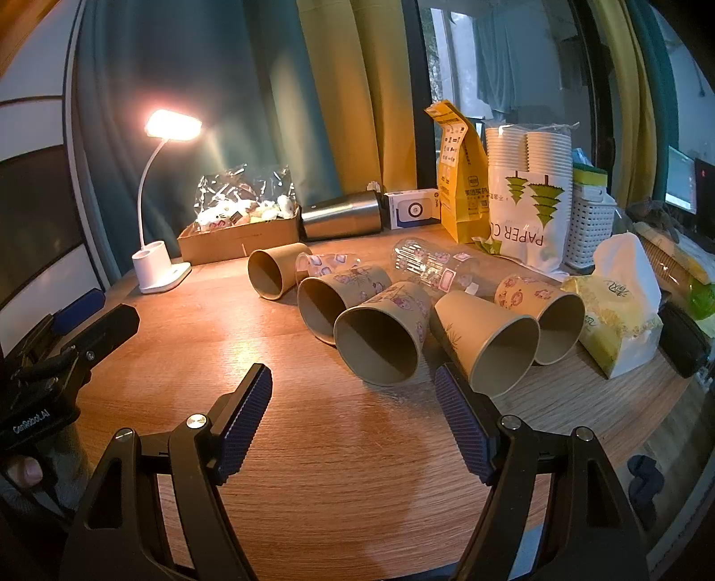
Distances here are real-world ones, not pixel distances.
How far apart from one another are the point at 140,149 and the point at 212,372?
0.510m

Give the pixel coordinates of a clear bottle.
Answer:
(438, 268)

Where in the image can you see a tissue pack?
[621, 313]

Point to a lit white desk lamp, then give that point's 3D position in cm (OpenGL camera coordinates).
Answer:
[157,264], at (-37.2, 5.5, -42.1)

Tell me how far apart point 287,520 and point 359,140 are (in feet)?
1.877

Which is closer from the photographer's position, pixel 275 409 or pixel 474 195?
pixel 275 409

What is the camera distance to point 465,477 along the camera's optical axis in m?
0.140

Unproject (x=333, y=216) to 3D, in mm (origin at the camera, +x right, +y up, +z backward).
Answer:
(-39, 148, -512)

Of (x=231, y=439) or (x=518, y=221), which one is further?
(x=518, y=221)

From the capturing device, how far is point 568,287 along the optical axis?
234 mm

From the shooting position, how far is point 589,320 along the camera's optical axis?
200mm

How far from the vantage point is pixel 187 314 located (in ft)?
1.125

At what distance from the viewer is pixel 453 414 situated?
92mm

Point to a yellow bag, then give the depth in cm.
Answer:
[460,179], 41.5 cm

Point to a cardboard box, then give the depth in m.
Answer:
(237,242), 0.492 m

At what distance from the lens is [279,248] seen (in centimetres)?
35.8

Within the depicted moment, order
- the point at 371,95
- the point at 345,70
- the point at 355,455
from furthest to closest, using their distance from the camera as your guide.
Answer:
the point at 371,95
the point at 345,70
the point at 355,455

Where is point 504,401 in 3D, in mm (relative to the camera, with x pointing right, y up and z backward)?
(122, -87, -185)

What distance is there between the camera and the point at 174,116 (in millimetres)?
298

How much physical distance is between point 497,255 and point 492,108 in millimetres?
1435

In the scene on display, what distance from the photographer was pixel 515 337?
0.671 ft

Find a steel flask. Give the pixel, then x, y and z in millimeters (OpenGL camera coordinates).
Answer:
[344,215], at (-17, 149, -511)

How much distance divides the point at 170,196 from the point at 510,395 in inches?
27.42
